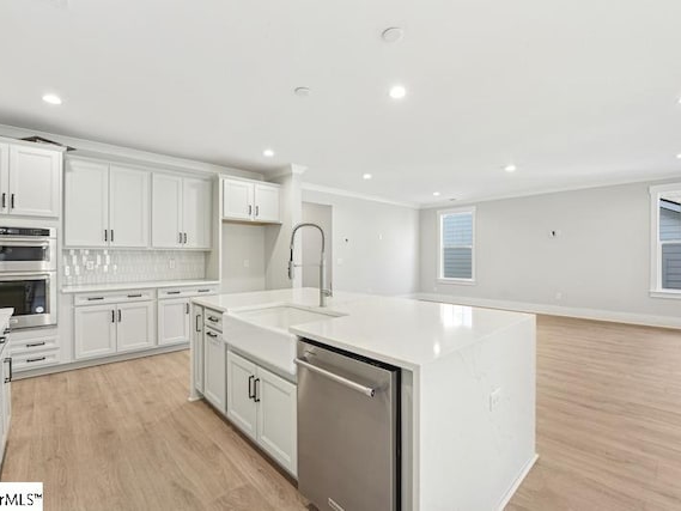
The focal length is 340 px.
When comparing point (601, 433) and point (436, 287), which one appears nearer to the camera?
point (601, 433)

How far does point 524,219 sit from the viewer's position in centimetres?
738

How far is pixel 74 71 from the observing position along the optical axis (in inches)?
97.7

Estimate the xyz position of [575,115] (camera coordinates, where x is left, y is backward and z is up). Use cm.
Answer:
(-225, -330, 134)

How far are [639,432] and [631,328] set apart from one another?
419cm

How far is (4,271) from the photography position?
10.6 ft

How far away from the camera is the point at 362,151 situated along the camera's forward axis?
452 cm

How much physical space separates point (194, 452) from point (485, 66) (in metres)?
3.26

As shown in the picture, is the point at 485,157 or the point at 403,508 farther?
the point at 485,157

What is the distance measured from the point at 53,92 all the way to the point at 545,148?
5207mm

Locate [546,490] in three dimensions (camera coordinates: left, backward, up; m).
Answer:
(-1.09, -1.83, -1.25)

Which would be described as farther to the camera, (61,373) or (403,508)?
(61,373)

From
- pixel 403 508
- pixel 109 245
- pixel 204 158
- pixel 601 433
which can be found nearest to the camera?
pixel 403 508

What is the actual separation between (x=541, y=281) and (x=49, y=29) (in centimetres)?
804

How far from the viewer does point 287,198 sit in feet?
17.5

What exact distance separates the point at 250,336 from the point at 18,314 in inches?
114

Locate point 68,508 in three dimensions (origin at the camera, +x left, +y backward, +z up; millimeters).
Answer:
(1347, -1684, -1251)

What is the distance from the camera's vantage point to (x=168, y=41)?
214cm

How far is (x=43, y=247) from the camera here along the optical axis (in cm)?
343

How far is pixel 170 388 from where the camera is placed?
10.5 ft

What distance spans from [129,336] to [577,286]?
754 cm

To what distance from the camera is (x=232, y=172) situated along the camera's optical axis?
5344 mm

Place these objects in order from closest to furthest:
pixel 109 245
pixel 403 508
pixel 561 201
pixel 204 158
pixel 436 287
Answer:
1. pixel 403 508
2. pixel 109 245
3. pixel 204 158
4. pixel 561 201
5. pixel 436 287
